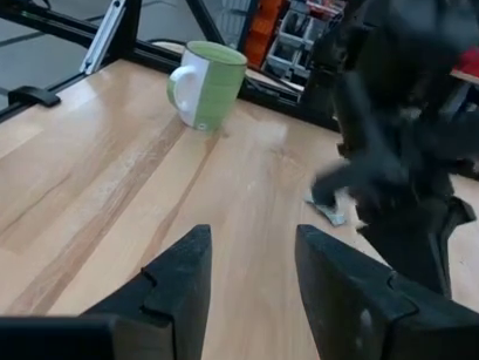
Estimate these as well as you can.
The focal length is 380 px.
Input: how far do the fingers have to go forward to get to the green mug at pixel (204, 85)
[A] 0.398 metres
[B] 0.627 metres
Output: A
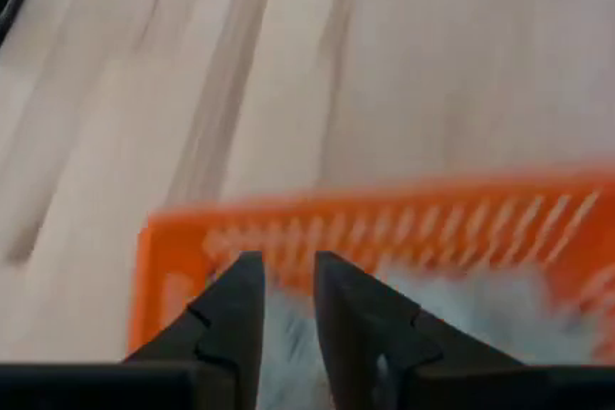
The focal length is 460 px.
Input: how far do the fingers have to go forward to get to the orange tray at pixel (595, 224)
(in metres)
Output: 0.026 metres
